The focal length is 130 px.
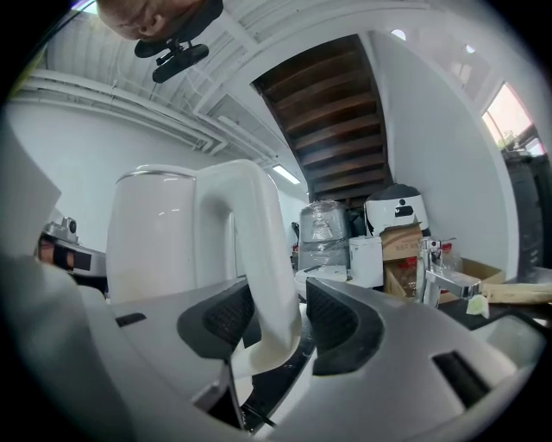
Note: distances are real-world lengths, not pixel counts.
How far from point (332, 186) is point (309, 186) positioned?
15.86 inches

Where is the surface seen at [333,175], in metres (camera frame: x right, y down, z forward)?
(0.896, -0.677, 1.943)

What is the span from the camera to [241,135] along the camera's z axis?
1900 mm

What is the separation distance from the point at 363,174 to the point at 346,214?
3.208ft

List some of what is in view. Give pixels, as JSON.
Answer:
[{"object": "curved handle", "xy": [259, 251]}]

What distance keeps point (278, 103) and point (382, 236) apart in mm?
1846

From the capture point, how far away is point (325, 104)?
4.072ft

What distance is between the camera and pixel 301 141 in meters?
1.664

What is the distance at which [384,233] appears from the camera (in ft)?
2.446

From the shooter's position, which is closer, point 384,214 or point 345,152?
point 384,214

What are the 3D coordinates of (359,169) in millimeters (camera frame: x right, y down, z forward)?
(1235, -730, 1718)

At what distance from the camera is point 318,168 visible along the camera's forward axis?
1.977 meters

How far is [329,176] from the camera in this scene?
197.3 cm

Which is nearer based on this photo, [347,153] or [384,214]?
[384,214]

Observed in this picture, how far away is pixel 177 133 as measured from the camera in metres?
1.511

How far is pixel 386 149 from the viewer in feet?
4.315

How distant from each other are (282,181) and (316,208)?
9.364 feet

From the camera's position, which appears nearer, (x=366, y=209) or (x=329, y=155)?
(x=366, y=209)
